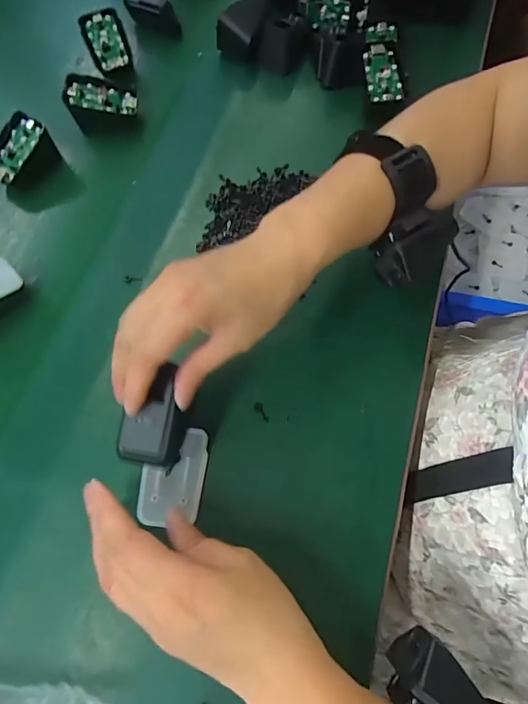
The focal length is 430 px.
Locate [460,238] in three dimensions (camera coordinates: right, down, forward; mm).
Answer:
(310, -179, 673)

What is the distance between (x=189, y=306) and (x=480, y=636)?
0.337 m

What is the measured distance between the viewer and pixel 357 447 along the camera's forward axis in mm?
324

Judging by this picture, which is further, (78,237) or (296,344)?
(78,237)

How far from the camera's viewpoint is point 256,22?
432mm

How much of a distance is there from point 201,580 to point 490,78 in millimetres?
357

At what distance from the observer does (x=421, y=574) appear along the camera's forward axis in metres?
0.345

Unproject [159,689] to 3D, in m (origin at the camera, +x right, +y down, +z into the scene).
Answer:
(-0.065, 0.209, 0.264)

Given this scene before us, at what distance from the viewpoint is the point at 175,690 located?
0.865 feet

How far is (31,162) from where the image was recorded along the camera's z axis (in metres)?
0.408

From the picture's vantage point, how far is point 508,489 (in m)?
0.287

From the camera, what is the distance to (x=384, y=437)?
1.058 feet

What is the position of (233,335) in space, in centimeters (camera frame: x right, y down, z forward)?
(-1.8, -1.0, 24.8)

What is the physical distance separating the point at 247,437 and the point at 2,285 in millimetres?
235

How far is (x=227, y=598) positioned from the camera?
21.5cm

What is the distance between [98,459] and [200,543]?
0.116m

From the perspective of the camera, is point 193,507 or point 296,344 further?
point 296,344

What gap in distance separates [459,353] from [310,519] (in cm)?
20.0

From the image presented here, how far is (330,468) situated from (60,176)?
382mm

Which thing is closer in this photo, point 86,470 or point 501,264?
point 86,470

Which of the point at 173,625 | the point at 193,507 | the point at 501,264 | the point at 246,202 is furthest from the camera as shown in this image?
the point at 501,264

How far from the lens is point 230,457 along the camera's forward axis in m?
0.319

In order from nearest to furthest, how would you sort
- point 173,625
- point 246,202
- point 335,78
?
point 173,625 → point 246,202 → point 335,78
